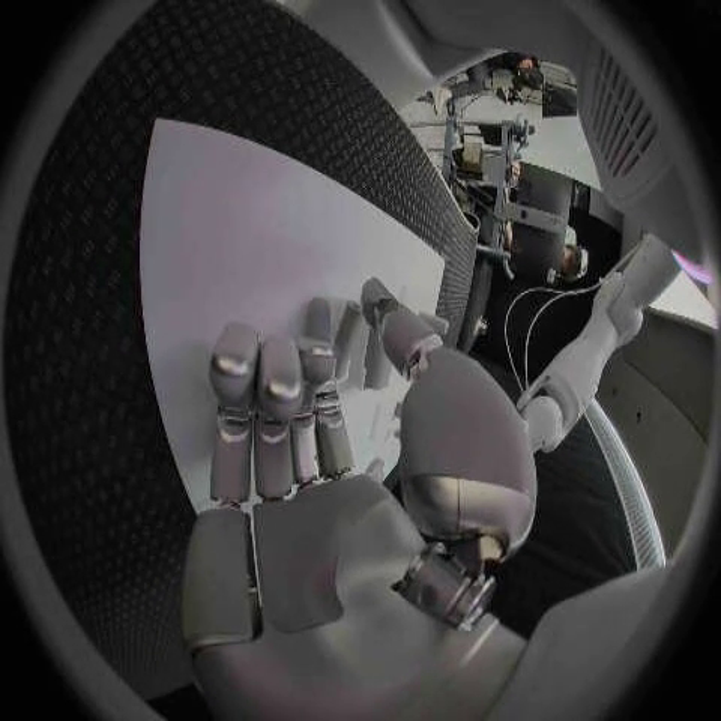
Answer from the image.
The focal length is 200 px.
Give the 3D distance separating pixel (425, 165) and pixel (383, 421). Reply in plain English. Answer: Around 28.9 cm.
From the camera, how far is pixel (409, 232)? Reply in plain English. Answer: It's roughly 20.9 cm from the lens.
Where along the depth axis is pixel (193, 473), counting from the camera? Reply in plain English. Answer: 9.2 cm or so.
Give the depth of pixel (383, 421) relative to the camera. Reply in plain English. Answer: The camera is 29.0 cm from pixel (383, 421).
What is the depth value of pixel (190, 500)? Reply in plain English. Answer: 9.3 cm.
Give the 3D distance separating pixel (190, 500) and pixel (409, 232). Reply in plain English. Answer: Roughly 28.2 cm in a straight line.
Range to pixel (368, 141)? Reply in plain English. Answer: 12.7 cm, roughly.
